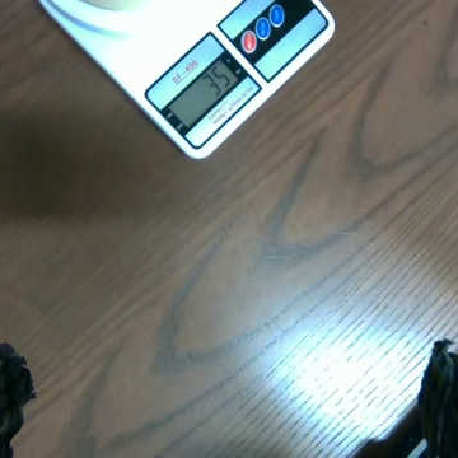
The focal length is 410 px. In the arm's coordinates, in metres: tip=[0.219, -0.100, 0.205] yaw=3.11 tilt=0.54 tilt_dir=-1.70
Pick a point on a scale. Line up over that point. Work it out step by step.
Scale: pixel (201, 56)
Spot straight below the gripper: (210, 298)
Gap right in the image ≈ -0.009 m
Gap up in the image ≈ 0.174 m
Image right, in the arm's axes = (cos(yaw), sin(yaw)) = (cos(3.11), sin(3.11)) = (-1.000, 0.032)
Image up, in the arm's axes = (-sin(yaw), cos(yaw)) = (-0.032, -1.000)
Move = gap right · image right + gap up · image up = -0.009 · (-1.000, 0.032) + 0.174 · (-0.032, -1.000) = (0.003, -0.174) m
New position = tip + move = (0.219, -0.100) + (0.003, -0.174) = (0.222, -0.274) m
Distance to move = √(0.003² + (-0.174)²) = 0.174 m
Lined up already (within 0.02 m)? 0.174 ≥ 0.02, so no
